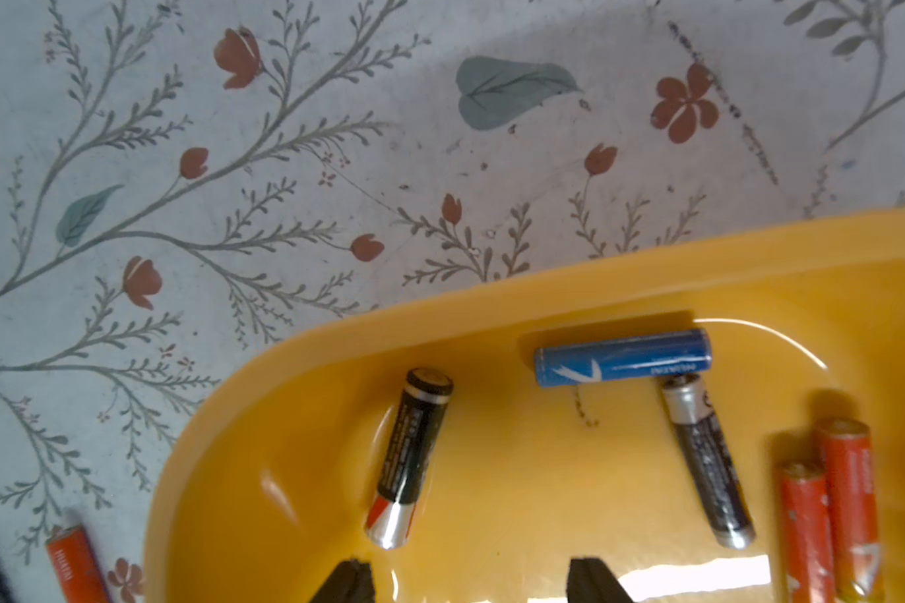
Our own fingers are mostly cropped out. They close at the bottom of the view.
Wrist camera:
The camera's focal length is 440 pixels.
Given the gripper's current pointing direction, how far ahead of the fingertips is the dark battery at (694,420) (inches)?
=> 1.0 inches
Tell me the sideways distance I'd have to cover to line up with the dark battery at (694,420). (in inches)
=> 2.1 inches to the right
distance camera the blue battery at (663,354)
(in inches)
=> 4.4 inches
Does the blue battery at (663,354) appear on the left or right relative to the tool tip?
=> right
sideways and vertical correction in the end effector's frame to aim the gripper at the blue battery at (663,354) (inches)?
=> 1.8 inches to the right, then 1.3 inches up
